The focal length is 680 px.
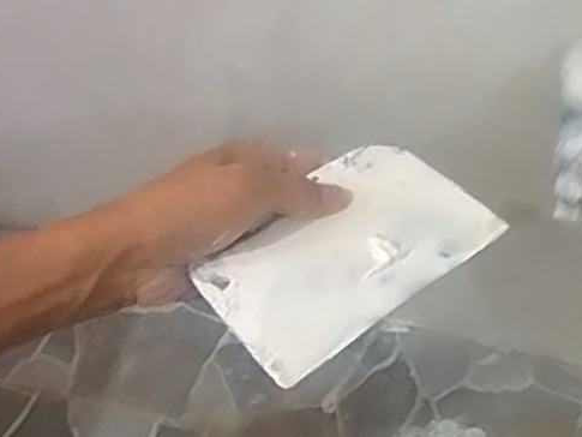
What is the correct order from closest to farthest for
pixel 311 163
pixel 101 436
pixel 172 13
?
pixel 311 163
pixel 172 13
pixel 101 436

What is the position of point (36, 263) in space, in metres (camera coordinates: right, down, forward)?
(-0.120, 0.021, 0.318)

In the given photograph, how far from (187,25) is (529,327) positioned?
0.536 meters

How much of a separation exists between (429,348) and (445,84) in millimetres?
425

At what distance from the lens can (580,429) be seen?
742 mm

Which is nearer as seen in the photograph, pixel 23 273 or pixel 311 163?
pixel 23 273

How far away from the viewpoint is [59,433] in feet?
2.302

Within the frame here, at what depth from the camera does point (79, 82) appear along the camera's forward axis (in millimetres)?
514

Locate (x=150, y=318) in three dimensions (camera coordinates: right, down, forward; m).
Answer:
(-0.157, 0.112, 0.755)

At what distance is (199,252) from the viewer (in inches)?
13.09

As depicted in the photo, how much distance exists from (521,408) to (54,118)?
56.8cm

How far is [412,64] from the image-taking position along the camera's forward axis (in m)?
0.404

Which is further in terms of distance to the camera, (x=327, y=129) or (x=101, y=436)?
(x=101, y=436)

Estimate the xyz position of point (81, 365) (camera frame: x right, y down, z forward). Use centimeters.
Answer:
(-22.6, 15.8, 72.8)

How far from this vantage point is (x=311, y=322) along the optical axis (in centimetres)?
31.4

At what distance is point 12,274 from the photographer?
0.316 m

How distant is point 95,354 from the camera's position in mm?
733

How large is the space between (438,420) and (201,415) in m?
0.255

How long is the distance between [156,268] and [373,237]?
110 mm

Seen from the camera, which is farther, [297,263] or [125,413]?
[125,413]

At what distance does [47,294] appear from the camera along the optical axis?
32.5 centimetres

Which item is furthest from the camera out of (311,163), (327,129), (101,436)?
(101,436)

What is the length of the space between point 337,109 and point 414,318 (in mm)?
393
